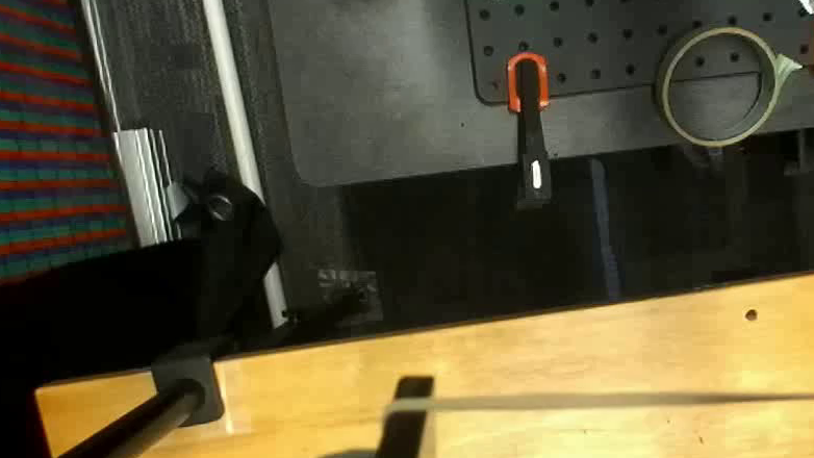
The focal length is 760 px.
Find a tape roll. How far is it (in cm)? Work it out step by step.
Location: (777, 65)
Opposite edges: (683, 137), (752, 33)
Size in the image = sqrt((752 - 683)**2 + (137 - 33)**2) = 125 px
True size ~ 8.8 cm
Distance from the camera = focal length * true size / size in the image = 760 * 8.8 / 125 = 53.5 cm
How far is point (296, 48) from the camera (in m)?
0.563
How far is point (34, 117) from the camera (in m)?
1.170
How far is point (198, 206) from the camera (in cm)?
151.3
